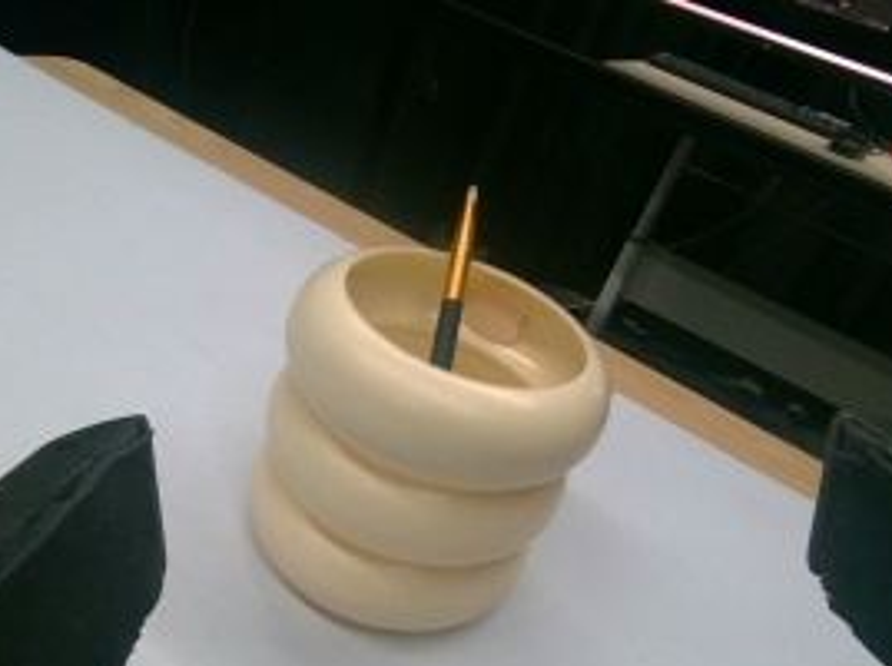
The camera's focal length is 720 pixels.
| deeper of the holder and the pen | The pen |
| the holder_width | 9.6 cm |
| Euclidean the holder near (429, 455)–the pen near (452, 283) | 7.5 cm |
